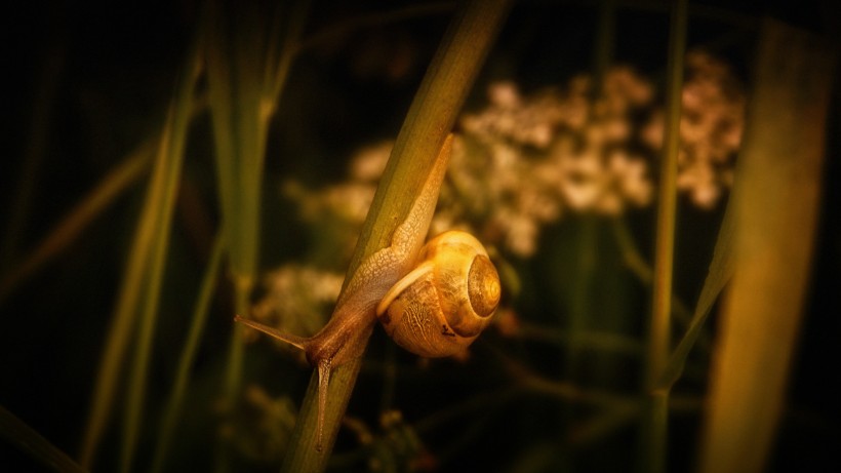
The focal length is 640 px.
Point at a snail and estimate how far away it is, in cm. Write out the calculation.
Pixel: (406, 294)
Endpoints: (317, 368), (474, 239)
Size in pixels = √((474 - 317)² + (368 - 239)²) = 203 px
Real size ≈ 2.9 cm
Distance = focal length × real size / size in pixels = 640 × 2.9 / 203 = 9.1 cm
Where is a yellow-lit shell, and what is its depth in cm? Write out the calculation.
Pixel: (442, 298)
Endpoints: (403, 347), (483, 246)
Size in pixels = √((483 - 403)² + (347 - 246)²) = 129 px
Real size ≈ 1.9 cm
Distance = focal length × real size / size in pixels = 640 × 1.9 / 129 = 9.4 cm
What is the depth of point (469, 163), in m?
0.120
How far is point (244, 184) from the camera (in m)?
0.099
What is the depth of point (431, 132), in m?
0.076
